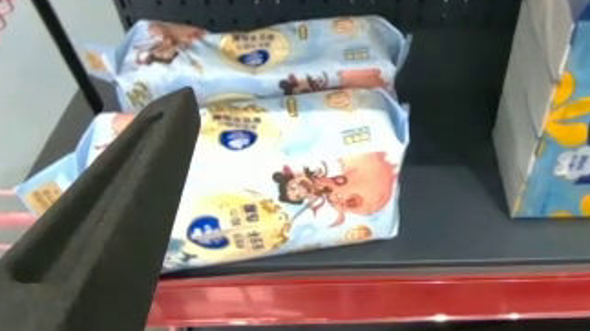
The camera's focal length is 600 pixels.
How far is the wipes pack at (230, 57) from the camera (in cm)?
48.4
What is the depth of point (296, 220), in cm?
41.4
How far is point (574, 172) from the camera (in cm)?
43.9
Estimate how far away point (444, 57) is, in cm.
60.9
